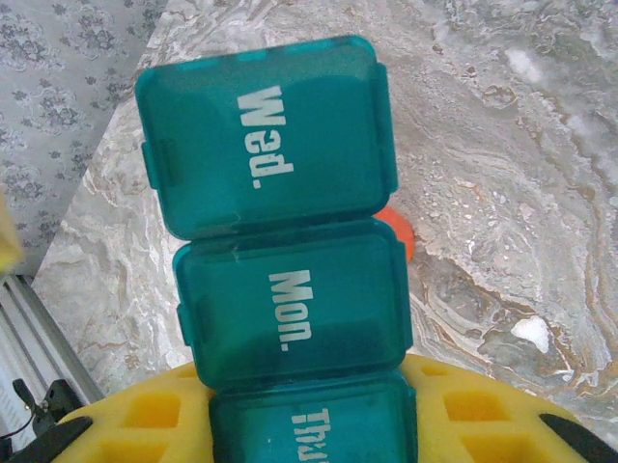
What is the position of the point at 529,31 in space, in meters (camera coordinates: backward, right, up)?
(-0.260, 0.153, 0.140)

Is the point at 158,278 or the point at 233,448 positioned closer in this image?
the point at 233,448

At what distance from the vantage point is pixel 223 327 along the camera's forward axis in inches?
2.63

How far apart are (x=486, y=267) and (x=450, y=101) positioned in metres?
0.125

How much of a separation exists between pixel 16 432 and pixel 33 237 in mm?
262

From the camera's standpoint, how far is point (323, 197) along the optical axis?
0.201 ft

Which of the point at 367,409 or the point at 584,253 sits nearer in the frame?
the point at 367,409

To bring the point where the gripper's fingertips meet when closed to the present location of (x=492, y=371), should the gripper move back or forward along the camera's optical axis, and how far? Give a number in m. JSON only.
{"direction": "forward", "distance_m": 0.142}

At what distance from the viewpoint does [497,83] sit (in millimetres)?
265

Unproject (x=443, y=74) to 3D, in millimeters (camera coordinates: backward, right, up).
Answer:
(-285, 101, 120)

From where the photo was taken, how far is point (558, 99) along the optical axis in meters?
0.244

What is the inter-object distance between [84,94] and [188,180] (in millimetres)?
572

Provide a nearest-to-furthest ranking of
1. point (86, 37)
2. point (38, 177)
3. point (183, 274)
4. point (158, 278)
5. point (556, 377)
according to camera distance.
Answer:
point (183, 274)
point (556, 377)
point (158, 278)
point (86, 37)
point (38, 177)

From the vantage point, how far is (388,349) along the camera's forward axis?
67 mm

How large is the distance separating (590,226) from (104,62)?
588 millimetres

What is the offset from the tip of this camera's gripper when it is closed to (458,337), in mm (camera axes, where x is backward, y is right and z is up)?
(-156, 97, -34)

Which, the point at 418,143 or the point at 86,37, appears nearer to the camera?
the point at 418,143

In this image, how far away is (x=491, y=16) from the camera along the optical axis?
0.275m

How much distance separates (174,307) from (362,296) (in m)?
0.352

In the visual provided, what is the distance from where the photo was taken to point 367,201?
61 millimetres

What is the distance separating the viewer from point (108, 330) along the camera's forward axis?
0.423m

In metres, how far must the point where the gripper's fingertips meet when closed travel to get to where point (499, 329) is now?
0.190

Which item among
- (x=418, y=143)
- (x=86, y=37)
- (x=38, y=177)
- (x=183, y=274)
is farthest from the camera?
(x=38, y=177)

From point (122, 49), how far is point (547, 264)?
1.897 ft

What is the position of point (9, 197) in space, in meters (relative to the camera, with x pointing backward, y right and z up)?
(-0.507, -0.409, 0.047)

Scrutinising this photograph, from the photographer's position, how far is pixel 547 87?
24.9 cm

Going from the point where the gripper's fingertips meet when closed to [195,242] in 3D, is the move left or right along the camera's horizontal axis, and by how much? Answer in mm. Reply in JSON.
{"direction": "left", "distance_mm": 21}
